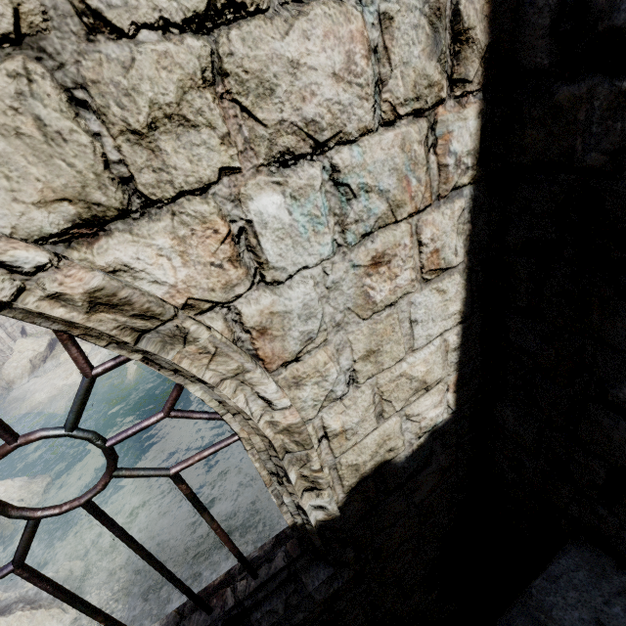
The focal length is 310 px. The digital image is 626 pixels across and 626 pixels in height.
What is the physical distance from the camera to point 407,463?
7.85 feet

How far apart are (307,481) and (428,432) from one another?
1069mm

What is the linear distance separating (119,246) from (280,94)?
29.2 inches

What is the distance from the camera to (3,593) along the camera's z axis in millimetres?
11078

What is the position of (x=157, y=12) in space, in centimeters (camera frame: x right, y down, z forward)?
(-42, -82, 85)

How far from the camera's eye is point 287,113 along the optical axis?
110 centimetres

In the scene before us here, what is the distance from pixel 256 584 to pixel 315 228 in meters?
2.59

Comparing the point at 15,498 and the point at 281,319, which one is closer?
the point at 281,319

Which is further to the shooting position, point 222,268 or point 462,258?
point 462,258

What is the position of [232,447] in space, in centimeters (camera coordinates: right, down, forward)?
(-400, 666, 1551)

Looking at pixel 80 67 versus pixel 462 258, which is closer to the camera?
pixel 80 67

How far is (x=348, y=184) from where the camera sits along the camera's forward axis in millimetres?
1316

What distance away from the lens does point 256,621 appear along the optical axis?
221 cm

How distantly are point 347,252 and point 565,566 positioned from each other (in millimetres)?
2716

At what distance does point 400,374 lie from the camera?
1.95 meters

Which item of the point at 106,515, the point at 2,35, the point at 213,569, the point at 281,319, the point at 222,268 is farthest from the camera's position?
the point at 213,569

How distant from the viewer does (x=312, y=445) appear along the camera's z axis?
168 cm

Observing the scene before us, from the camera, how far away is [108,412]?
20500mm

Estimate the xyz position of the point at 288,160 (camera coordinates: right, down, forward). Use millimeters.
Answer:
(-93, -565, 1162)

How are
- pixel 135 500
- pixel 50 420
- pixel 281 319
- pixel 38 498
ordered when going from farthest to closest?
pixel 50 420 > pixel 38 498 > pixel 135 500 > pixel 281 319

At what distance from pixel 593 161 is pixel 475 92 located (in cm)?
60

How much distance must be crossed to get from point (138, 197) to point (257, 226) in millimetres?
400

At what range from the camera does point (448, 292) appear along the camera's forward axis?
1896 millimetres
